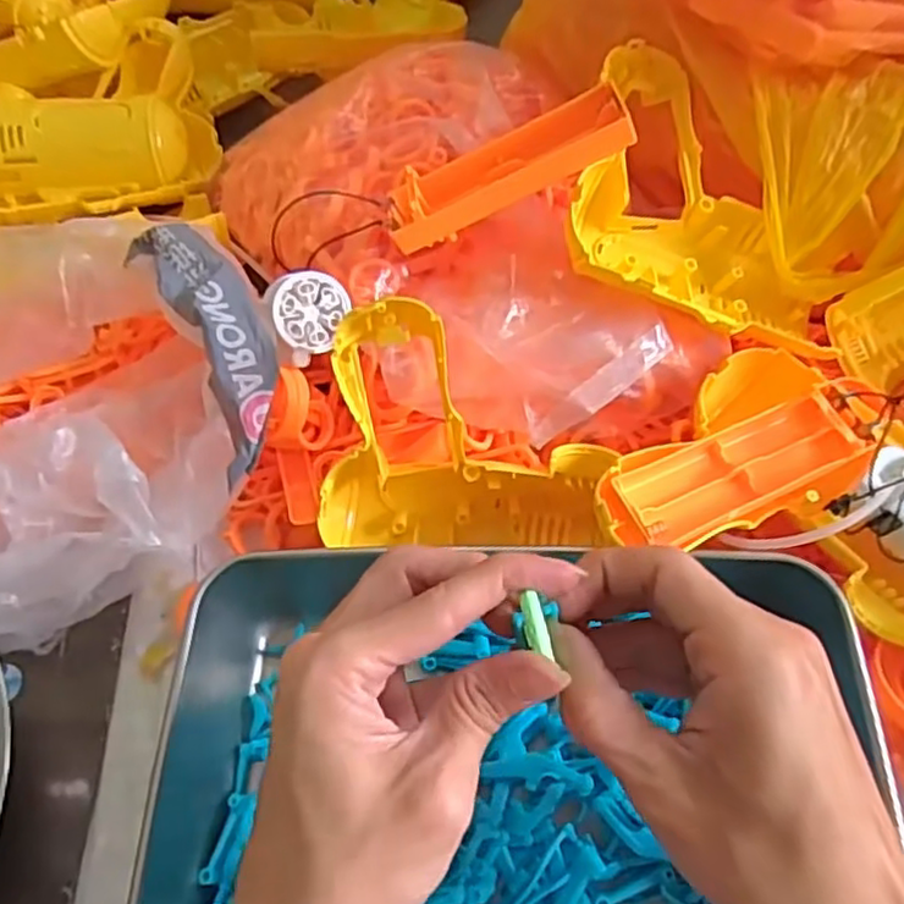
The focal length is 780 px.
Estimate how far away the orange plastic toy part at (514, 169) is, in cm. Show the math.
Edges: (390, 235), (634, 125)
Physical span ≈ 11.6 cm
Span in pixels = √((634 − 390)² + (235 − 125)²) = 268 px
Depth = focal length × physical span ÷ span in pixels = 780 × 11.6 ÷ 268 = 33.8 cm
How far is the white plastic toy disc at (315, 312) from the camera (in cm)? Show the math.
Edges: (311, 270), (311, 355)
Physical span ≈ 3.7 cm
Span in pixels = 355 − 270 = 85 px
Depth = focal length × physical span ÷ span in pixels = 780 × 3.7 ÷ 85 = 34.0 cm
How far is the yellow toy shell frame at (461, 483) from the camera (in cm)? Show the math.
Edges: (337, 463), (616, 461)
Physical span ≈ 11.9 cm
Span in pixels = √((616 − 337)² + (463 − 461)²) = 279 px
Depth = focal length × physical span ÷ span in pixels = 780 × 11.9 ÷ 279 = 33.3 cm
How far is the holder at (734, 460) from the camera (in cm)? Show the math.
Edges: (610, 534), (873, 445)
Physical span ≈ 11.0 cm
Span in pixels = √((873 − 610)² + (534 − 445)²) = 278 px
Depth = focal length × physical span ÷ span in pixels = 780 × 11.0 ÷ 278 = 30.9 cm
